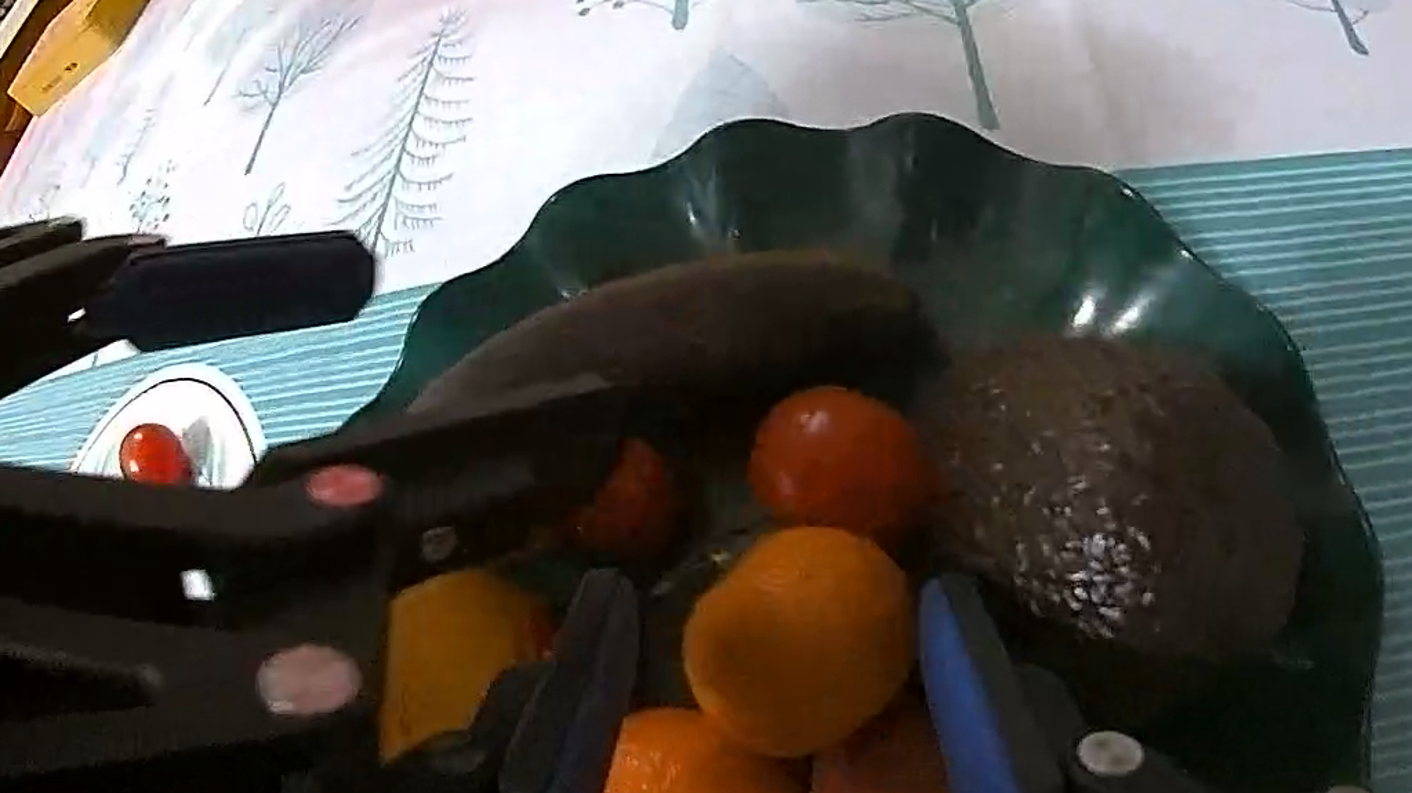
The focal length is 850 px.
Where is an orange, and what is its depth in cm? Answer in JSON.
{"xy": [797, 637], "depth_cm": 12.2}
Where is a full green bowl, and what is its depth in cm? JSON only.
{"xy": [1285, 366], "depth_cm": 13.6}
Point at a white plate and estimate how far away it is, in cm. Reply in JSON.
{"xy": [220, 403], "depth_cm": 26.6}
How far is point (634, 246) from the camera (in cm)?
20.6
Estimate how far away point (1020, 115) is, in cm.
21.2
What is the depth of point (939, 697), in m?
0.101
